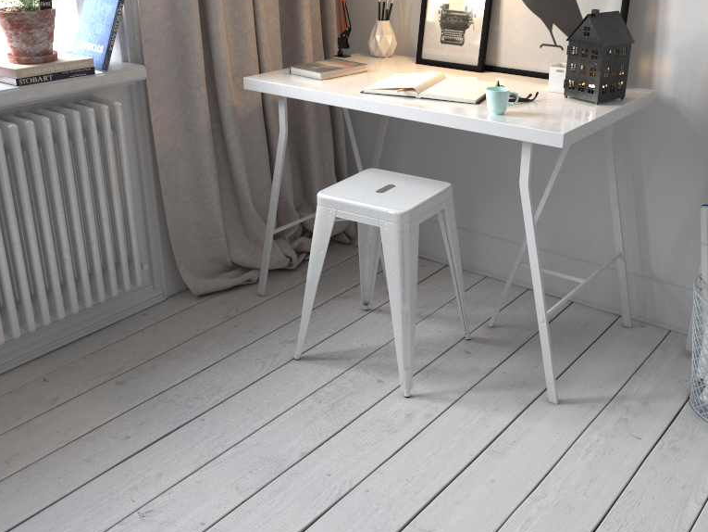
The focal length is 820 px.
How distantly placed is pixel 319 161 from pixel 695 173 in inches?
52.0

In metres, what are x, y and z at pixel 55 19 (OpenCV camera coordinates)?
(-0.89, -0.74, 2.48)

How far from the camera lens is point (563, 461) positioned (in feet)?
6.73

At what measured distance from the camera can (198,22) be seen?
2.57 metres

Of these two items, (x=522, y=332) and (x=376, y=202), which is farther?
(x=522, y=332)

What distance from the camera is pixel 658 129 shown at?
2490 millimetres

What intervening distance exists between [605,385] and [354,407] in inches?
29.0

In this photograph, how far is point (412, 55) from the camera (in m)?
2.97

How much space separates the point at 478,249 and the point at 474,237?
0.05m

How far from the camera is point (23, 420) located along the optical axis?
225cm

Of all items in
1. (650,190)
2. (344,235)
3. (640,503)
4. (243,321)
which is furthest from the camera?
(344,235)

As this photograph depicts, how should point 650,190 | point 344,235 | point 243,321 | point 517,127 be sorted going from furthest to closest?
point 344,235, point 243,321, point 650,190, point 517,127

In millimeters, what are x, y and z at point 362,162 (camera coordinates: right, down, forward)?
(34, -413, 3281)

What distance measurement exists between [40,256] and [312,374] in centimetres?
86

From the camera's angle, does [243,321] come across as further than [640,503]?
Yes

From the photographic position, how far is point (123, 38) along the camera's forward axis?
2543mm

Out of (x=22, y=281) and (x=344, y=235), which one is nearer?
(x=22, y=281)

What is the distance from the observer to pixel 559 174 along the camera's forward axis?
2.75m

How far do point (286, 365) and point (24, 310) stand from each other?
759 millimetres

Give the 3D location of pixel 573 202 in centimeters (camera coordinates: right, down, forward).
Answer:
(74, -21, 275)

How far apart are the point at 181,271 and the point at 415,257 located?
0.98m

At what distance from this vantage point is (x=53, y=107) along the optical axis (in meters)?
2.38

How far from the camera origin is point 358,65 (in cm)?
264
